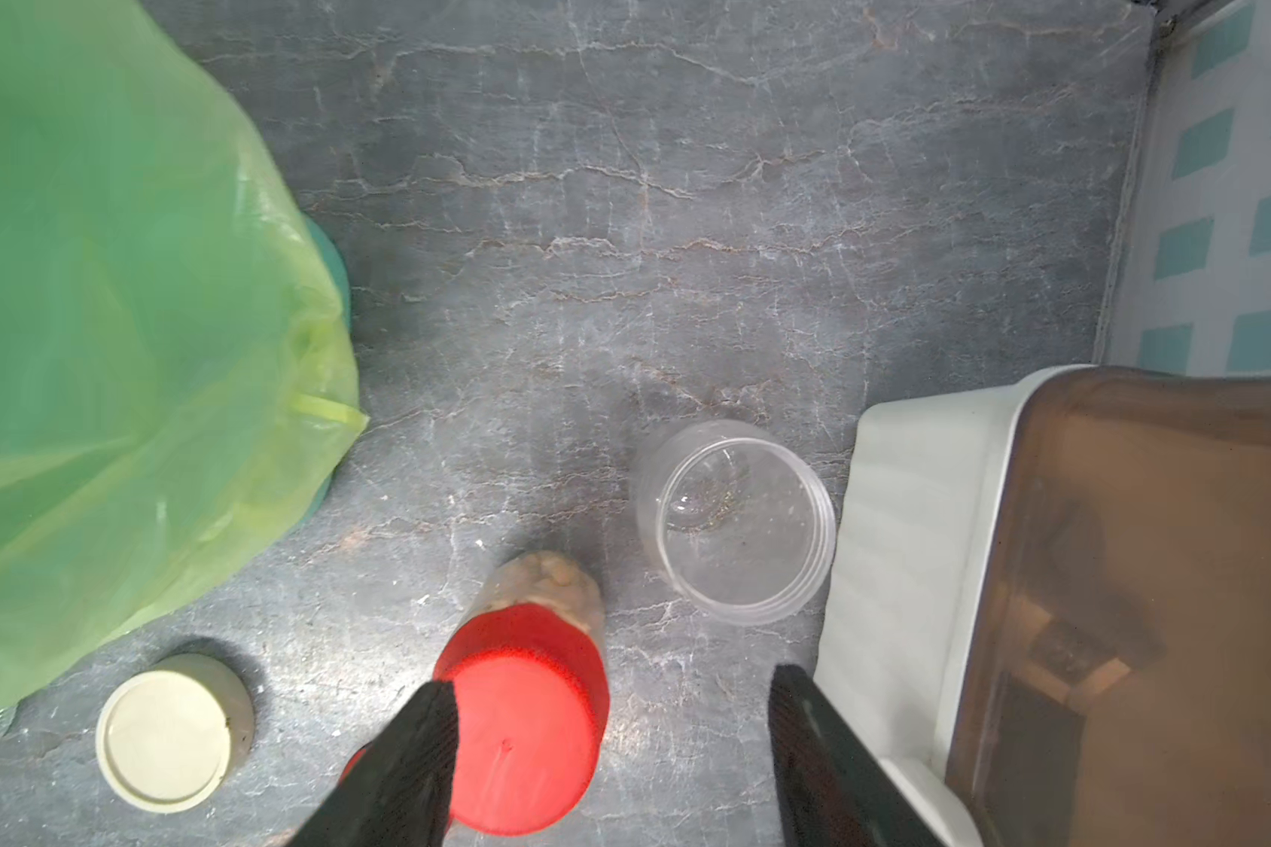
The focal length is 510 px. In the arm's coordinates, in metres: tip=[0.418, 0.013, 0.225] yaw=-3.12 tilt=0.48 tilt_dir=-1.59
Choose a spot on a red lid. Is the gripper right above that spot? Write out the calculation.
Red lid: at (519, 662)
Spot straight below the gripper: (597, 530)
Offset right in the picture ≈ -0.029 m
Offset up in the picture ≈ -0.023 m
Picture right, in the arm's axes = (cos(yaw), sin(yaw)) = (cos(-3.12), sin(-3.12)) = (-1.000, -0.022)
Picture up, in the arm's axes = (-sin(yaw), cos(yaw)) = (0.022, -1.000)
Move = offset right × picture right + offset up × picture up = -0.029 × (-1.000, -0.022) + (-0.023) × (0.022, -1.000) = (0.028, 0.024) m
Goal = tip + move = (0.418, 0.013) + (0.028, 0.024) = (0.446, 0.037) m
Distance to move = √(0.028² + 0.024²) = 0.037 m
Lined up (within 0.02 m)? 0.037 ≥ 0.02, so no
